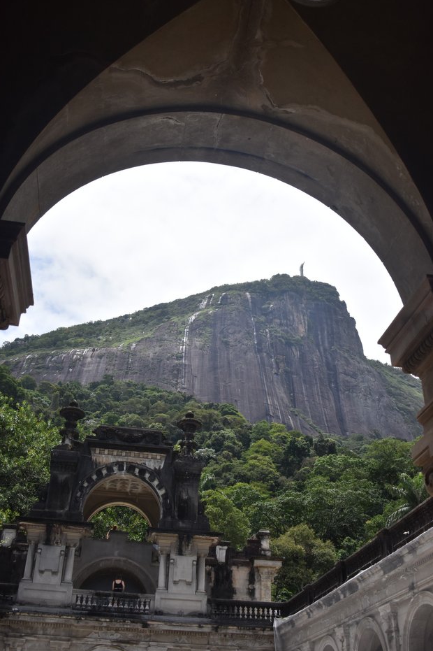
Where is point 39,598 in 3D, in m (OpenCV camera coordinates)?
(-5.40, 8.32, 19.24)

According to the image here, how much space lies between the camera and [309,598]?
17.2 metres

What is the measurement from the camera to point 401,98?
12.9 feet

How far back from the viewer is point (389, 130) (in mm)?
3955

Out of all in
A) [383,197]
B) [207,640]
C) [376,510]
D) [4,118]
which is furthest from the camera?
[376,510]

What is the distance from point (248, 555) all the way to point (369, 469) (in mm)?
28856

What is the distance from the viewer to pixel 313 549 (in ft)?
110

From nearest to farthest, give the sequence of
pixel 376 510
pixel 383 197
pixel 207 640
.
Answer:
pixel 383 197, pixel 207 640, pixel 376 510

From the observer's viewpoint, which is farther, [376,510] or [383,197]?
[376,510]

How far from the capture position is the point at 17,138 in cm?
361

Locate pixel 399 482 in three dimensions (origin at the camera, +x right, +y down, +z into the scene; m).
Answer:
(13.05, 11.18, 44.98)

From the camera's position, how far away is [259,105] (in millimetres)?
4439

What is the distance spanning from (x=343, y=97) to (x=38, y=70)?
1.92 meters

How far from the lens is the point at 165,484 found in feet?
71.9

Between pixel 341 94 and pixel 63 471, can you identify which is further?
pixel 63 471

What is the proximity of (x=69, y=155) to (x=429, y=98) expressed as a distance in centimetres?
235

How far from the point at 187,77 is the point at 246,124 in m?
0.58

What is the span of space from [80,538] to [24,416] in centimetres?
1723

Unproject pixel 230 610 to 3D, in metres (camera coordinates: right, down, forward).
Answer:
(0.46, 9.09, 20.12)

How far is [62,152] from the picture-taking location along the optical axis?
162 inches

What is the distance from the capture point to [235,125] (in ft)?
15.2

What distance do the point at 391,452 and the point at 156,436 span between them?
102 feet
